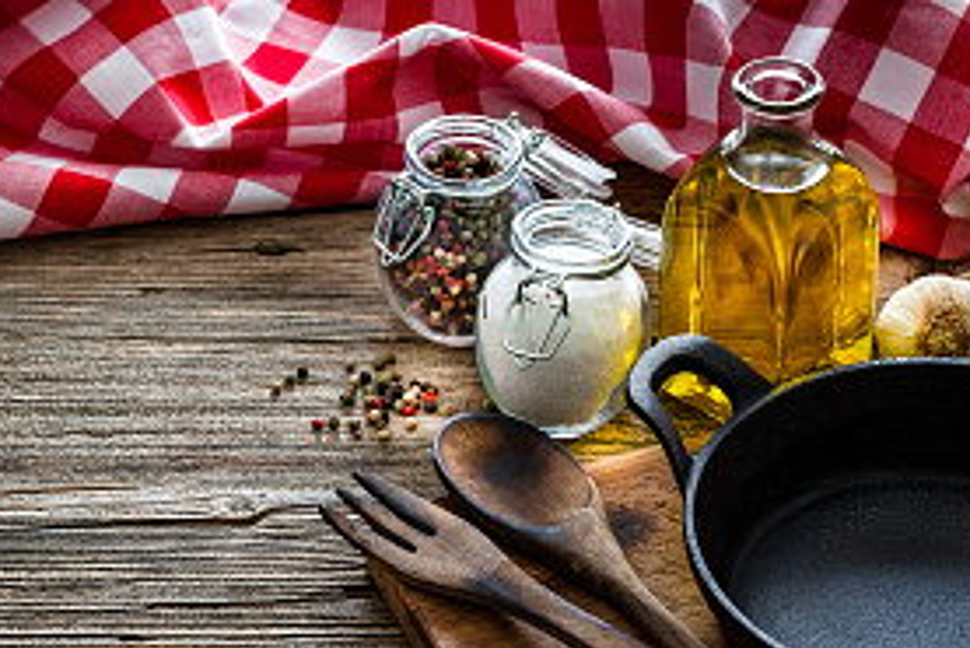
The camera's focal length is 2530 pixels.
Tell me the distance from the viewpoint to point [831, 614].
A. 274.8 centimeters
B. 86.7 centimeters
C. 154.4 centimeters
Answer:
B
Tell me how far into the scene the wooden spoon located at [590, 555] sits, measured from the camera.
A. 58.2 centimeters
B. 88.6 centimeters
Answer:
B
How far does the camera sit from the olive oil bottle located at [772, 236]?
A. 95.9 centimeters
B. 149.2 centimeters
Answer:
A
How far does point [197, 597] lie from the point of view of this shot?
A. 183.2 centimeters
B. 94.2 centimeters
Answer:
B
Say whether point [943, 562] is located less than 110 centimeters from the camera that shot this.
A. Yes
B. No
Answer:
A
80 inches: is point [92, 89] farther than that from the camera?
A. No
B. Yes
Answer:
A
